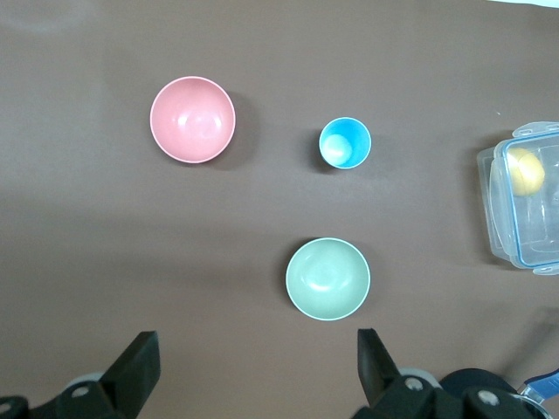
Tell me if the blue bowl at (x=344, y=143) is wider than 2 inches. yes
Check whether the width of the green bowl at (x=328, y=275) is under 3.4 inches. no
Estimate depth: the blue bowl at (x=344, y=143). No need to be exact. 23 inches
